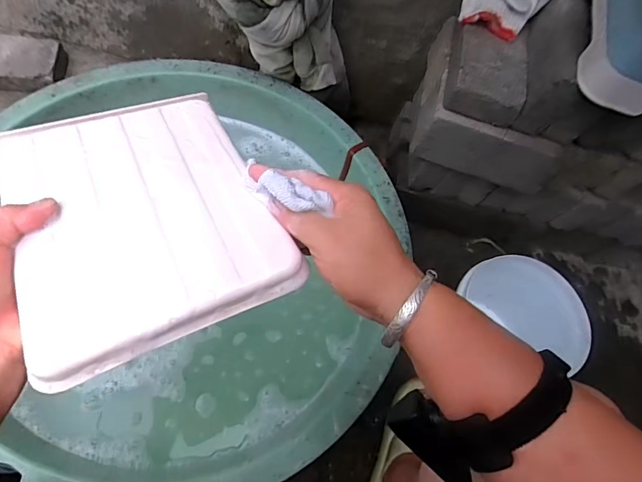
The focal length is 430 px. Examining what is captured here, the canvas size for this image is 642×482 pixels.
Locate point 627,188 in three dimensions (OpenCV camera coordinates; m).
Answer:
(0.525, -0.089, 0.732)

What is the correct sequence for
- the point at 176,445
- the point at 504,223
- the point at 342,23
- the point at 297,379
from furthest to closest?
1. the point at 504,223
2. the point at 342,23
3. the point at 297,379
4. the point at 176,445

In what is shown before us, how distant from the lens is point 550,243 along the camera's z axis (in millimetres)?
897

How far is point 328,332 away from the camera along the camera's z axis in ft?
2.35

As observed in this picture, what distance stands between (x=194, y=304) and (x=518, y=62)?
61.1 cm

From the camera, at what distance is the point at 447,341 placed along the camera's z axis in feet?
0.90

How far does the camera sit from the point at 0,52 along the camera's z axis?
90.9 cm

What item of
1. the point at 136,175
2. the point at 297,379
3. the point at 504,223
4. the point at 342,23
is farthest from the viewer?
the point at 504,223

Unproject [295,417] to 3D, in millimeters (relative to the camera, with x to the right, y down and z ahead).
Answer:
(-39, 265, 644)

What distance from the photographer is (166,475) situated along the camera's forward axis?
21.17 inches

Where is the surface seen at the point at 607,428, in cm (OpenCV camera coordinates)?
(16.7, 10.9, 25.0)

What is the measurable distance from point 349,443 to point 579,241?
2.023 feet

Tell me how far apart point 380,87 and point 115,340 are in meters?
0.82

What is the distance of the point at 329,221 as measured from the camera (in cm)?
29.3

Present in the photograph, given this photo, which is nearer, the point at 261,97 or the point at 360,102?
the point at 261,97

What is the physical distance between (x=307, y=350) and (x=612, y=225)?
0.63 metres

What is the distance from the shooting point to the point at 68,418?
0.60 m

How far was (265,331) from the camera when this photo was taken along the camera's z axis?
2.263ft

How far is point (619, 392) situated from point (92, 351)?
3.107 ft

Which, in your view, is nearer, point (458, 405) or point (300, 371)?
point (458, 405)

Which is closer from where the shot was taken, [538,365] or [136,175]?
[538,365]

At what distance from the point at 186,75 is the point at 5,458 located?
65.6cm

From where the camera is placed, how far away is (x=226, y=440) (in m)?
0.61
